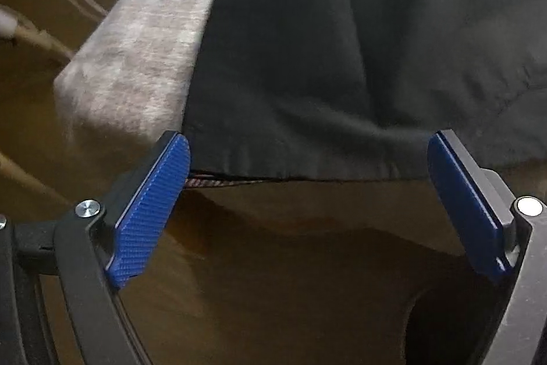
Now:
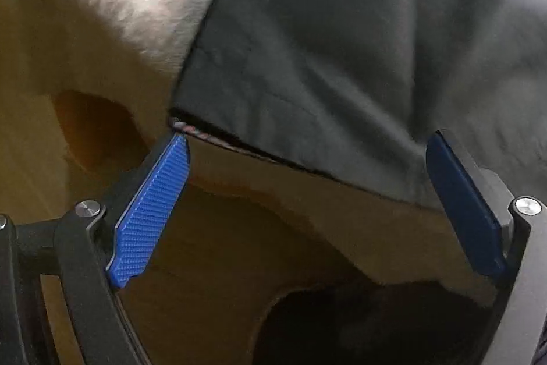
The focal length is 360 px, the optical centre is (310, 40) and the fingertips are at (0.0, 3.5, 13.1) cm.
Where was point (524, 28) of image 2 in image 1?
out of view
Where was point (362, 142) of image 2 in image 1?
[331, 144]
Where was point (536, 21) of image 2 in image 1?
out of view
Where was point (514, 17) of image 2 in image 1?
out of view
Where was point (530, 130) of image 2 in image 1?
[509, 65]
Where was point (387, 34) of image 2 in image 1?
[335, 50]
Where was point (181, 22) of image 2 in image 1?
[179, 114]
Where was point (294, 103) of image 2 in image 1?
[267, 136]
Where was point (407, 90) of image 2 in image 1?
[363, 86]
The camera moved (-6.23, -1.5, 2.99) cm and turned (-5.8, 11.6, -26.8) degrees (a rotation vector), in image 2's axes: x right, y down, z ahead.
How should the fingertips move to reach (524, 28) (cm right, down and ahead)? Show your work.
Same point in image 1: out of view, so can't triangulate
Depth by eye ≈ 20.1 cm
Right of the camera ≈ 13.7 cm
Down from the camera ≈ -0.8 cm
Offset = (right, down, depth) − fingertips = (13.7, -0.8, 20.1) − (0.0, 3.5, 13.1) = (13.7, -4.3, 7.0) cm
Would the fingertips close on that exact spot? no
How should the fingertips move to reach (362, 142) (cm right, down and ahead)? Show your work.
Same point in image 1: (331, 144)
Lens distortion: small
Corrected for the turn = (331, 144) rotated by (5.8, -11.6, 26.8) degrees = (220, 90)
Disparity in x = 220 − 362 = -142 px
Pixels from centre = 220 − 310 = -90 px
Depth = (focal length × move right − pixels from centre × move ahead) / disparity = (360 × (-6.23) − (-90) × 2.99) / (-142) = (-2242.8 − (-269.1)) / (-142) = -1973.7 / (-142) = 13.9 cm
Right of the camera ≈ 2.1 cm
Down from the camera ≈ 4.1 cm
Offset = (right, down, depth) − fingertips = (2.1, 4.1, 13.9) − (0.0, 3.5, 13.1) = (2.1, 0.6, 0.8) cm
Would the fingertips close on that exact spot? maybe
